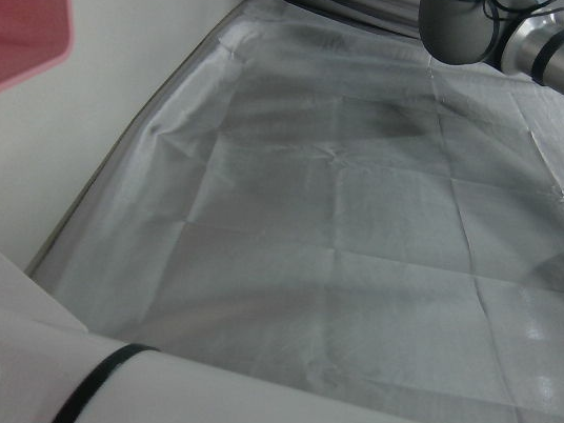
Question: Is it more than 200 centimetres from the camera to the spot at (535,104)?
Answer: no

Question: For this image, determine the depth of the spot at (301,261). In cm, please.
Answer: Roughly 60.8 centimetres from the viewpoint.

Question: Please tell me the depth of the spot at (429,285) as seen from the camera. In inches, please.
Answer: About 24.1 inches.

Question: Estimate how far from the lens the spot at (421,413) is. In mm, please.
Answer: Roughly 488 millimetres.

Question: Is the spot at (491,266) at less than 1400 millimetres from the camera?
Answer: yes

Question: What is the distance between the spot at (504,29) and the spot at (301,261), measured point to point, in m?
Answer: Somewhere around 0.558 metres.

